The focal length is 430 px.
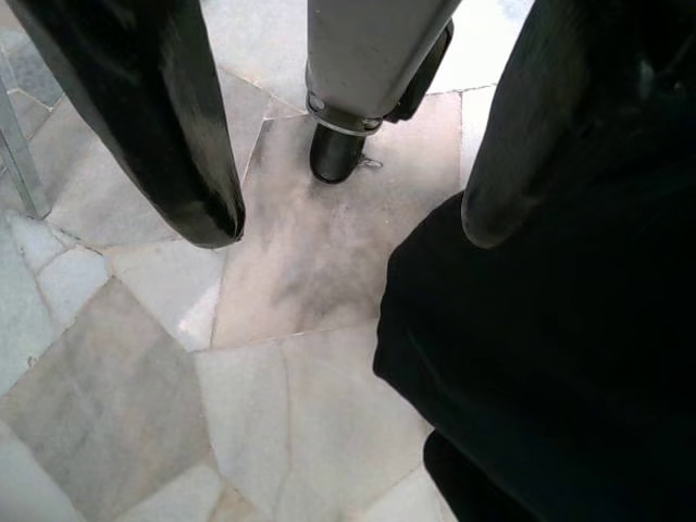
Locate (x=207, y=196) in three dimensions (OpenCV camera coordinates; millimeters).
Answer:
(-24, -12, 74)

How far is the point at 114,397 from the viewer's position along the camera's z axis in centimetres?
63.6

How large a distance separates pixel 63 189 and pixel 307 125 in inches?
14.27

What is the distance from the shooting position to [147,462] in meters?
0.64

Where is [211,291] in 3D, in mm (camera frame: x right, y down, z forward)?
(-198, 35, 638)

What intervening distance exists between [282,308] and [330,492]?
29.5 cm

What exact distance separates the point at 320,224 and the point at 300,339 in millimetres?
175

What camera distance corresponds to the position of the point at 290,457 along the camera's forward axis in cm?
65.6

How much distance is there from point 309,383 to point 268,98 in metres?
0.43

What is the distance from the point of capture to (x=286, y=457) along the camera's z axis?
656 mm

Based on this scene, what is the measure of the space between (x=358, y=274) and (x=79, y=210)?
0.41 metres

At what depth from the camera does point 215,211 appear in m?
0.08

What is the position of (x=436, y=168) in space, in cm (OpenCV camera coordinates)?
(13.7, -15.1, 65.0)

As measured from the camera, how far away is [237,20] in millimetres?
622

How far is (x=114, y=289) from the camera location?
630 millimetres

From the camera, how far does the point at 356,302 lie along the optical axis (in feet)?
2.14

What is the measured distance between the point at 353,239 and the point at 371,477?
0.37m

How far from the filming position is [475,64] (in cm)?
64.9
